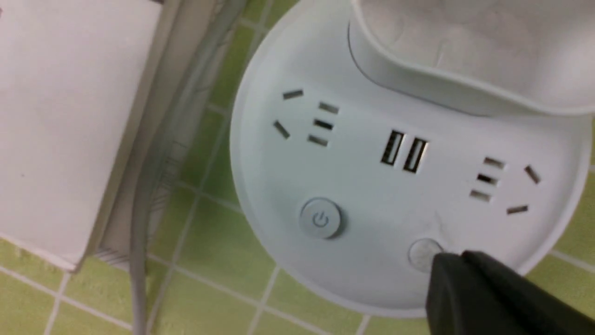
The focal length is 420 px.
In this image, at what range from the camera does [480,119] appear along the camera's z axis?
154 millimetres

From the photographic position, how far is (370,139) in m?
0.158

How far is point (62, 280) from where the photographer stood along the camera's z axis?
0.211m

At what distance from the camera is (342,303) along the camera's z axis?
0.569ft

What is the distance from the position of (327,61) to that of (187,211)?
0.325ft

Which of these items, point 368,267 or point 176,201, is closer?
point 368,267

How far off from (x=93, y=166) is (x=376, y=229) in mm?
110

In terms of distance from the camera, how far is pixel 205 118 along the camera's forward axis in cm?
19.4

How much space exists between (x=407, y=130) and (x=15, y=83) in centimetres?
14.7

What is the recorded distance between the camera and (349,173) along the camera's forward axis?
0.161 meters

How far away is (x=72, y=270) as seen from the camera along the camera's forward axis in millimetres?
172

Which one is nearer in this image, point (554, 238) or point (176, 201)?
point (554, 238)

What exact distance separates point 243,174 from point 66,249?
0.074 meters

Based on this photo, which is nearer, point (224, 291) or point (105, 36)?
point (105, 36)

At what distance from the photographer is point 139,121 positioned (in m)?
0.166

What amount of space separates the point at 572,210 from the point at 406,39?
0.090 metres

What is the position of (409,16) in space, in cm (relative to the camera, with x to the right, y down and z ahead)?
(3.7, -5.7, 15.3)

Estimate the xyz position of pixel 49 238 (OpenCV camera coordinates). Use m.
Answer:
(-0.100, 0.025, 0.165)

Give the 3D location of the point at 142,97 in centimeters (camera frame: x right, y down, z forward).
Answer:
(-6.2, -2.9, 16.1)

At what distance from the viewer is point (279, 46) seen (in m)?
0.158

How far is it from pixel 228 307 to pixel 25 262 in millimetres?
104
